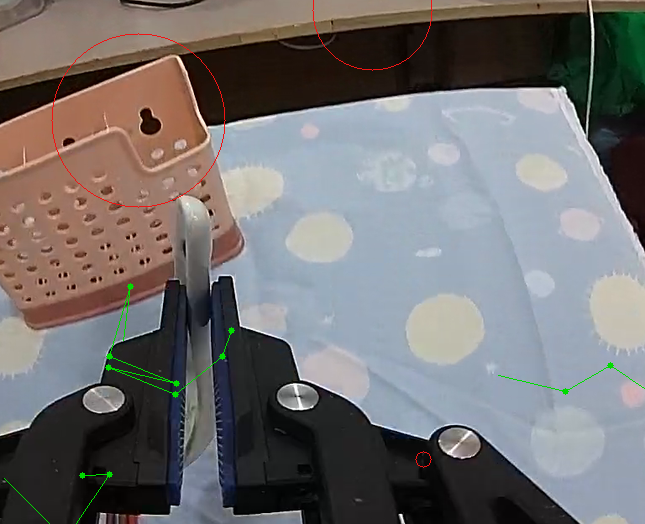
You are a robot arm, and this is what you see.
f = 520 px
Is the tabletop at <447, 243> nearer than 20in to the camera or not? Yes.
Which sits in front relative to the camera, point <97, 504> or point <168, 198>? Point <97, 504>.
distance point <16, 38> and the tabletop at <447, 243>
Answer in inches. 29.4in.
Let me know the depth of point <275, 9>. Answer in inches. 24.4in.
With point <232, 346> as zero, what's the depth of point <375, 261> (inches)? 11.2in.
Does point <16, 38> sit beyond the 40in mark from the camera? No.
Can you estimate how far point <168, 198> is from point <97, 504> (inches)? 11.3in.
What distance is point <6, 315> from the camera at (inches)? 14.7in.
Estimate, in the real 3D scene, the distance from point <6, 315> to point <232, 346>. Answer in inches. 14.5in.
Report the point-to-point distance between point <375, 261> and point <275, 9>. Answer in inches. 16.3in.
